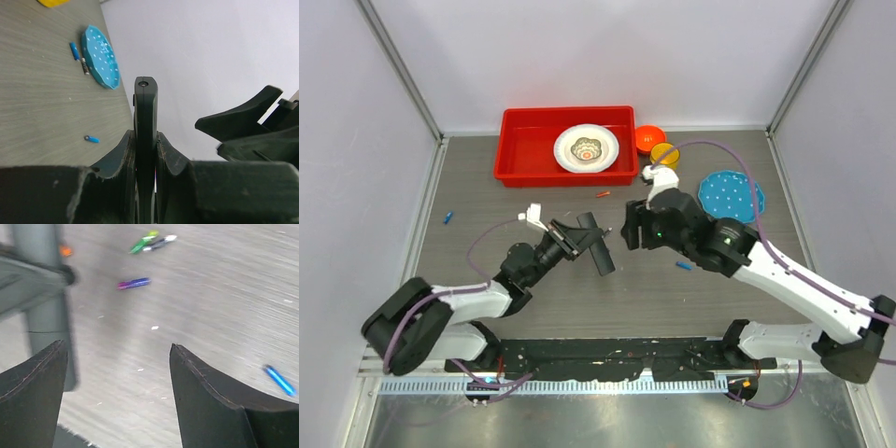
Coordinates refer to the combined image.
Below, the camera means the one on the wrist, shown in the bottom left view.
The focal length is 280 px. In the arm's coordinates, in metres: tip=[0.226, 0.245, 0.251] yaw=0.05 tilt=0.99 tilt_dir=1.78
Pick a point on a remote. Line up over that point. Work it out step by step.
Remote: at (36, 234)
Spot straight below the gripper: (162, 345)
Error right in the picture ≈ -0.068 m
Error up in the picture ≈ 0.082 m
Picture right, in the arm's axes = (cos(yaw), sin(yaw)) = (cos(0.05), sin(0.05)) = (0.999, 0.050)
Picture up, in the arm's axes = (-sin(yaw), cos(yaw)) = (-0.050, 0.999)
Move = error right * picture right + error up * picture up = -0.068 * (0.999, 0.050) + 0.082 * (-0.050, 0.999) = (-0.072, 0.079) m
New position = tip + move = (0.226, 0.245) + (-0.072, 0.079) = (0.154, 0.324) m
Length of the move = sqrt((-0.072)^2 + 0.079^2) = 0.107 m
Lined up before moving (within 0.02 m)? 0.107 >= 0.02, so no
